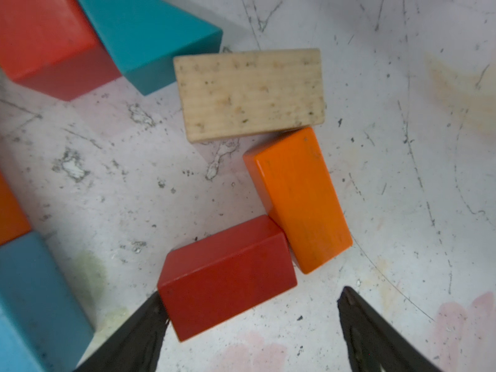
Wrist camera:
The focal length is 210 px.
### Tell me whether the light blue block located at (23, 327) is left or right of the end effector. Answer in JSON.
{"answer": "left"}

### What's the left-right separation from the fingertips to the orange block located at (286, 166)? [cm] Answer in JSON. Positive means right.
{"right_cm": 1.4}

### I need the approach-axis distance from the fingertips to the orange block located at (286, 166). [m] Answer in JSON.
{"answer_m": 0.022}

